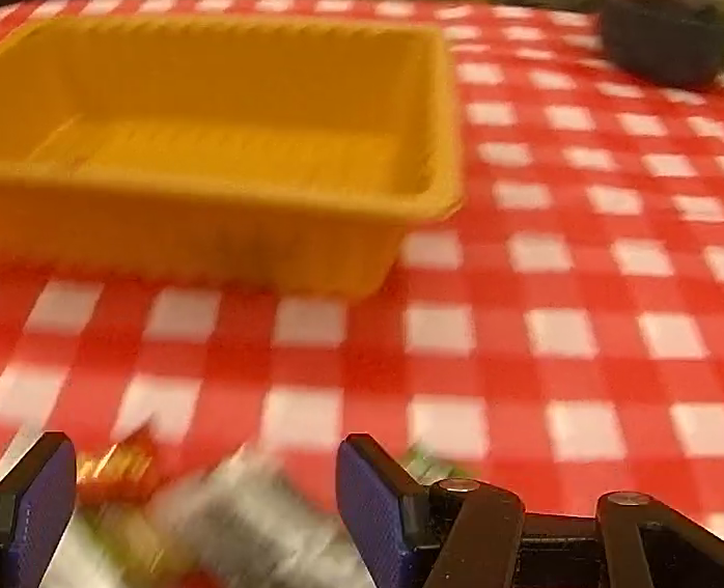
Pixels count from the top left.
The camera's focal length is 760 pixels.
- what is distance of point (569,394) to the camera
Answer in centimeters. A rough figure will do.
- Somewhere near 31 cm.
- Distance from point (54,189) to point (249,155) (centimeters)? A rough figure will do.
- Close to 17 cm.
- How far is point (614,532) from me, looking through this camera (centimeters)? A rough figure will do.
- Around 9 cm.
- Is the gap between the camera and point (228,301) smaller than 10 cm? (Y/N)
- N
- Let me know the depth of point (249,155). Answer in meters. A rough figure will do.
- Estimated at 0.45 m.
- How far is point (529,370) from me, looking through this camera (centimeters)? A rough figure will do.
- Maybe 32 cm.
